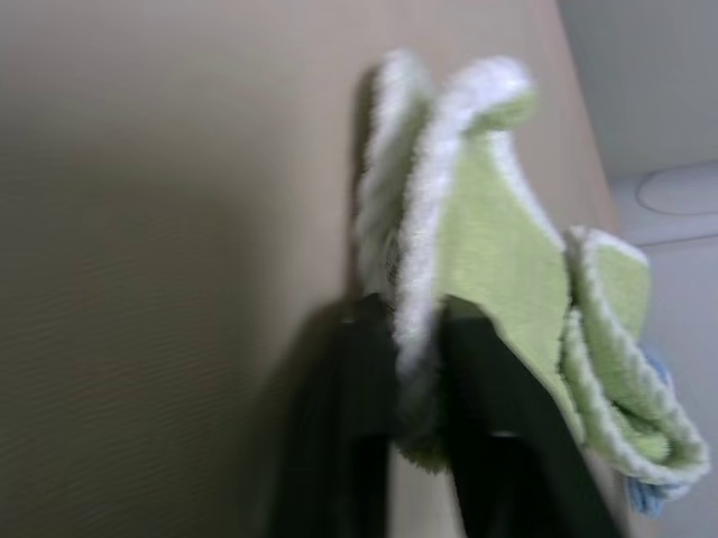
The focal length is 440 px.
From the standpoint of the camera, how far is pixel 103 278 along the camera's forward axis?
63 mm

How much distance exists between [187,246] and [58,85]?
0.094 ft

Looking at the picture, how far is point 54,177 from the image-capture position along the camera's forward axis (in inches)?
2.38

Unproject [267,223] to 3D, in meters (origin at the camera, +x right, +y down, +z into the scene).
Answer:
(-0.018, -0.009, 0.085)

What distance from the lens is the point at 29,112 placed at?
0.06 metres

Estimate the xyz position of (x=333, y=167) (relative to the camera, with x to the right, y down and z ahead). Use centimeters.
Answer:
(-0.6, -2.4, 10.2)

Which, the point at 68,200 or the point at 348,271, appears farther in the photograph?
the point at 348,271

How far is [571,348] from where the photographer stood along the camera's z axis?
0.565 ft

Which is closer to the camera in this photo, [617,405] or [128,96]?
[128,96]

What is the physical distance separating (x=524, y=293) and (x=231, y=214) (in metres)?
0.10

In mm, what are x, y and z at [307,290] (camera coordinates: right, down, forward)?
(-10, 4, 91)

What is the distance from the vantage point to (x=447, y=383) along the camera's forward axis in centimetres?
7.6

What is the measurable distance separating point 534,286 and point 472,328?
86mm

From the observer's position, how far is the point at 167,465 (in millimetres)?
66

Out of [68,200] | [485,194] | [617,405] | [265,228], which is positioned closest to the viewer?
[68,200]

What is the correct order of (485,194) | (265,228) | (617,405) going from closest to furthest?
(265,228) → (485,194) → (617,405)

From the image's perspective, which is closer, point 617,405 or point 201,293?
point 201,293

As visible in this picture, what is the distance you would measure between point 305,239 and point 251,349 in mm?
26

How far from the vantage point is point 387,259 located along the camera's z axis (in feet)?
0.33

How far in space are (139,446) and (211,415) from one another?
1.1cm

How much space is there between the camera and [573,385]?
0.557 feet

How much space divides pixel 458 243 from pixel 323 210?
0.110 feet

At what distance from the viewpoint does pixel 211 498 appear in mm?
69
